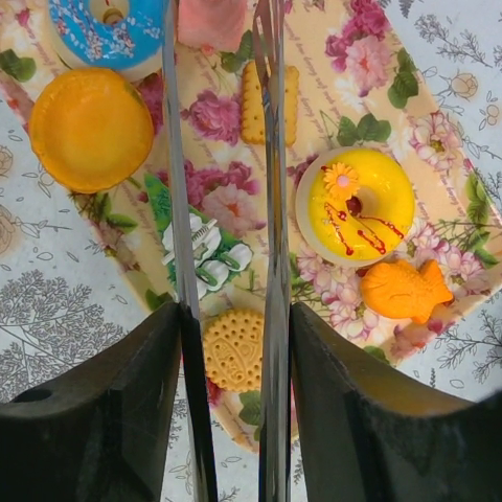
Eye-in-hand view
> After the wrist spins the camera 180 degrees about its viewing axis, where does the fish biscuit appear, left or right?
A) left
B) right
A)
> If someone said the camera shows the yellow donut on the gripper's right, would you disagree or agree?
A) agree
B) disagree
A)
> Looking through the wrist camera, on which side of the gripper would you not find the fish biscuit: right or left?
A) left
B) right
A)
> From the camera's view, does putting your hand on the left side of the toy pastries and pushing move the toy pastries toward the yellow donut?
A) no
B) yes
B)
